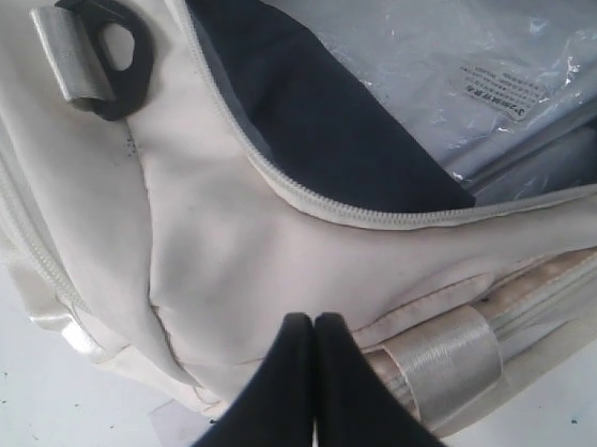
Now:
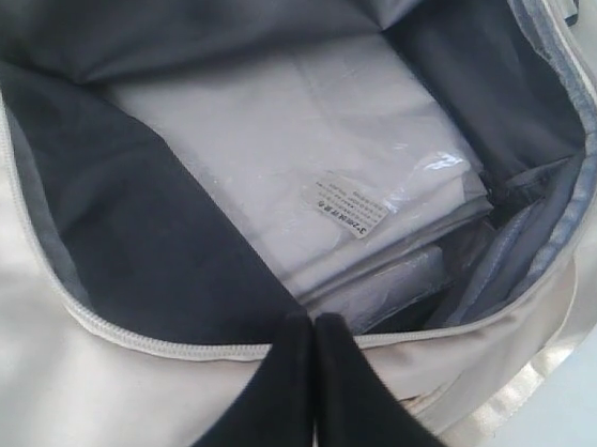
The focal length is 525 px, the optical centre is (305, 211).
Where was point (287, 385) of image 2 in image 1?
on the gripper
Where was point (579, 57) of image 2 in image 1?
out of view
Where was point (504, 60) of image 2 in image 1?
out of view
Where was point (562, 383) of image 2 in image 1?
out of view
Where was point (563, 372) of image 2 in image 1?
out of view
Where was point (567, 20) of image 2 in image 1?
out of view
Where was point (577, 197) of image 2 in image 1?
out of view
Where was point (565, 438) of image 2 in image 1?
out of view
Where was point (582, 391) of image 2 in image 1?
out of view
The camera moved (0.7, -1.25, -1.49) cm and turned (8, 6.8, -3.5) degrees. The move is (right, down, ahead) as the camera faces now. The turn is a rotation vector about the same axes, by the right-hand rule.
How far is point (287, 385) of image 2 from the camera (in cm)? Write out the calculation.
Match in image 1: it moves with the camera, so can't triangulate
Depth ≈ 8.5 cm
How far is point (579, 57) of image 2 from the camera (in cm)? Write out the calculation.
Match in image 1: out of view, so can't triangulate
Depth ≈ 29.4 cm
